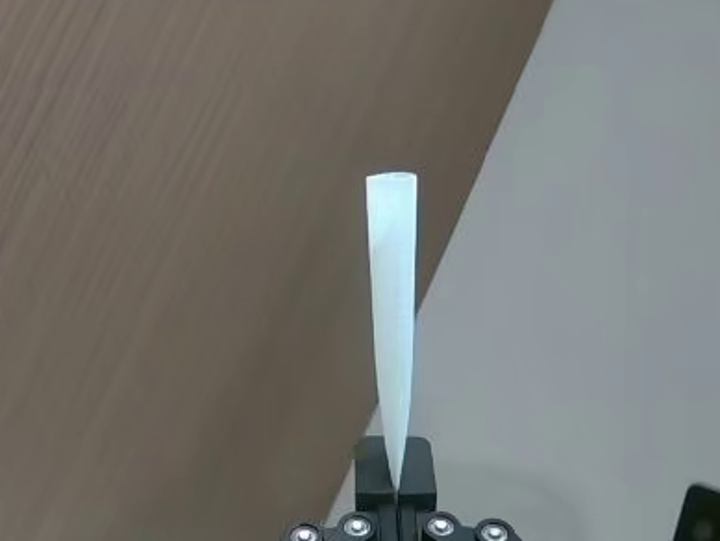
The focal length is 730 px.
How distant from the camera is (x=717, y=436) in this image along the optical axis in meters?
0.70

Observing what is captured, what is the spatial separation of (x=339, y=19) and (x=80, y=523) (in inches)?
15.49

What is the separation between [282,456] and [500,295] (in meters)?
0.30

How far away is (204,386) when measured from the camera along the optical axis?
1.791ft

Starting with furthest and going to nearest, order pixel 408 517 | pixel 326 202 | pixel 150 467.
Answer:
pixel 326 202 > pixel 150 467 > pixel 408 517

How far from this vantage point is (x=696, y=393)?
717mm

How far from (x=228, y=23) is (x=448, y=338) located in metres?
0.49

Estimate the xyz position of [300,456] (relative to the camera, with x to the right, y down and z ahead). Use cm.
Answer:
(-6.0, 18.8, 72.8)

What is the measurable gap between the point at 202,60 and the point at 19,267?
158mm

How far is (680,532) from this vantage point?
328 millimetres

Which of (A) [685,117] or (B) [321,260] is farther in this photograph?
(A) [685,117]

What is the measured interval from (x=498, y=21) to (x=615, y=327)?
338 millimetres

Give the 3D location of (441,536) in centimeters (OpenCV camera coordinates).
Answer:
(1.7, 5.6, 15.0)

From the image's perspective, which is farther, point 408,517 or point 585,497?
point 585,497

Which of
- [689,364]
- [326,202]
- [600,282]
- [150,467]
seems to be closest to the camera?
[150,467]

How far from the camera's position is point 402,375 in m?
0.16

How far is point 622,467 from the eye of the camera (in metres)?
0.73

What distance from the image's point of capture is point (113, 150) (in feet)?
1.31

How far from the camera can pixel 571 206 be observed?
80.5 centimetres

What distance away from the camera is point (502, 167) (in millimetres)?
845

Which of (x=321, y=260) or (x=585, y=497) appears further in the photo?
(x=585, y=497)

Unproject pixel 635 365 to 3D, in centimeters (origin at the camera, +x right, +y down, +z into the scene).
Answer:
(28.5, 9.9, 74.6)

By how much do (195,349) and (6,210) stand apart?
0.19 meters
